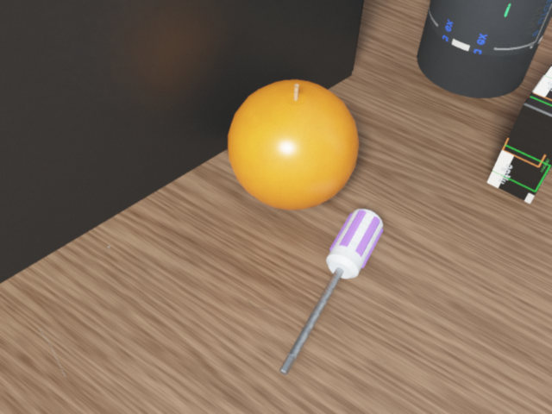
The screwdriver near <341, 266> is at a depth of 334 mm.
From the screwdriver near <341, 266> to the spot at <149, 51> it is 159 mm.
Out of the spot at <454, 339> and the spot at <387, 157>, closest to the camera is the spot at <454, 339>.
